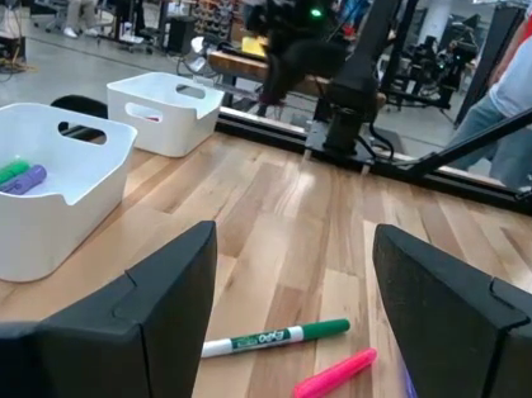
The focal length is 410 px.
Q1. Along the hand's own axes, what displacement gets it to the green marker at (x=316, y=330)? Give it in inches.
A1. Right 1.1 inches, then down 7.0 inches, then forward 6.8 inches

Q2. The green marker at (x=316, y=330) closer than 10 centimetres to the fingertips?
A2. No

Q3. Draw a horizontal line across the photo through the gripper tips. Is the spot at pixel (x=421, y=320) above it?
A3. No

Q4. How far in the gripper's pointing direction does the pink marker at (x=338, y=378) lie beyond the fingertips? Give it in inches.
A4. 5.1 inches

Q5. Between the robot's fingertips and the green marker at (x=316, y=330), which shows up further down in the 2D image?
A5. The green marker at (x=316, y=330)

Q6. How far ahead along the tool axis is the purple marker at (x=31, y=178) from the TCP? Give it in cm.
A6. 30.7 centimetres

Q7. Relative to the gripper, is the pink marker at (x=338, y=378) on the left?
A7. No

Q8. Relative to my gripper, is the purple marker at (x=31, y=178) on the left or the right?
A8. Left

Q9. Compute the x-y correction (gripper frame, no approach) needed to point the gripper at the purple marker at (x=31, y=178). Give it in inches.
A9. Left 10.3 inches, then down 3.8 inches

